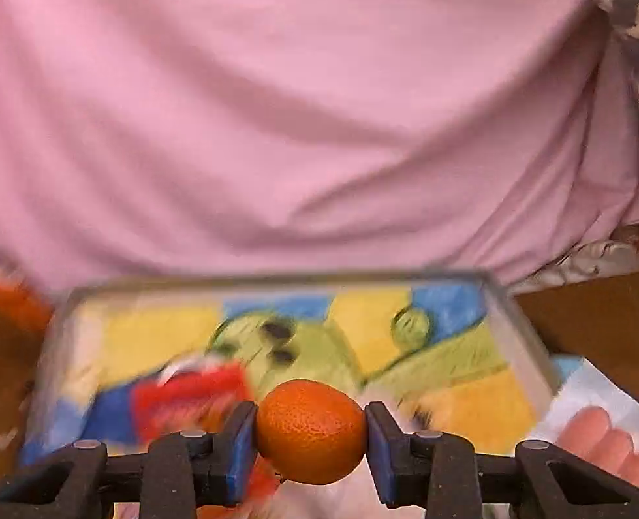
pink cloth in view = Yes.
shallow tray pixel = (515,321)
pixel of the small orange tangerine = (310,440)
the red snack packet camera depth = 304 millimeters.
depth to pixel (10,160) = 309 millimeters.
